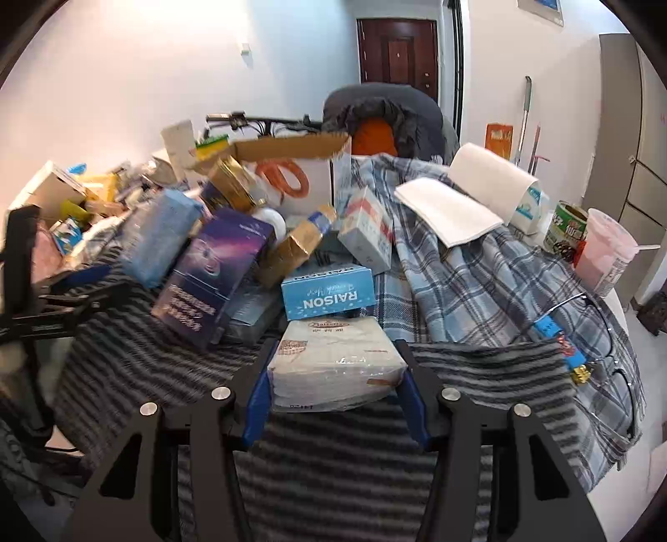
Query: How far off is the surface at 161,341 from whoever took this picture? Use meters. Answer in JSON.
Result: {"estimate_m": 0.148}
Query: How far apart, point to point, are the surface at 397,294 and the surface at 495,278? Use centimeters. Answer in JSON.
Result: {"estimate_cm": 10.4}
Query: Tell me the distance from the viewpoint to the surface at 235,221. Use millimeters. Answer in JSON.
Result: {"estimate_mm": 175}
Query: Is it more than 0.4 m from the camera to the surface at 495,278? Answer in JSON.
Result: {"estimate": false}
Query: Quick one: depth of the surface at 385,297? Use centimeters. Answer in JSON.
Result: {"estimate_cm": 22.7}
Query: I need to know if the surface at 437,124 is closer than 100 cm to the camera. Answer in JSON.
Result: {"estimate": true}
